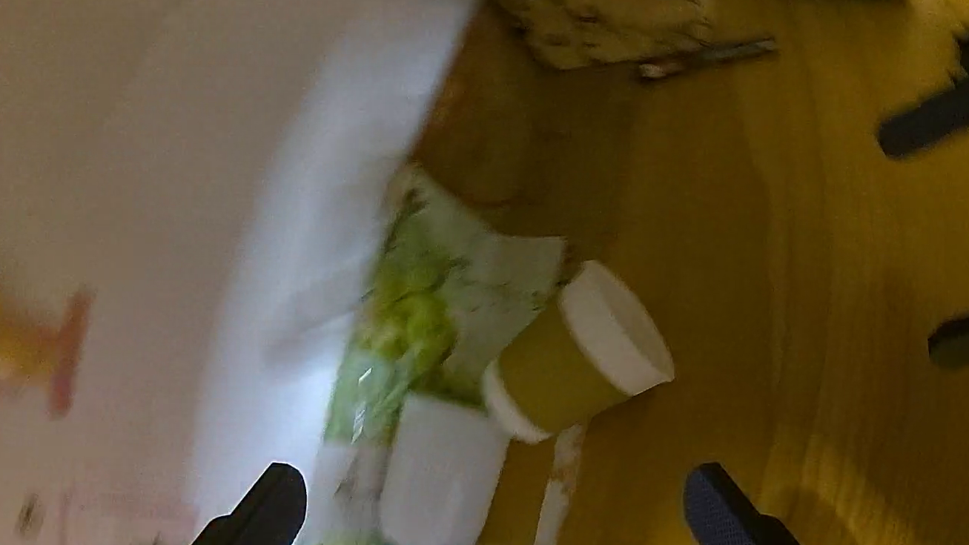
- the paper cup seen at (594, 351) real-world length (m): 0.105
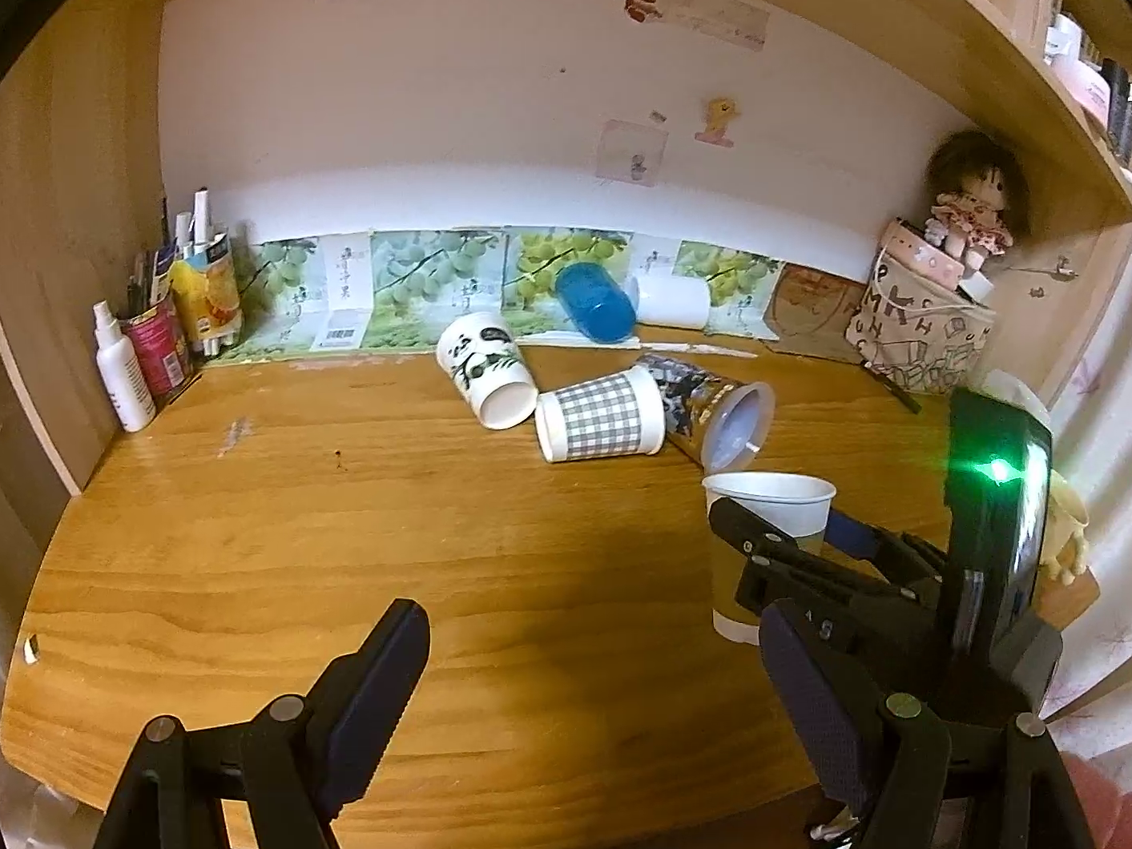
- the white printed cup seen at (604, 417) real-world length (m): 0.096
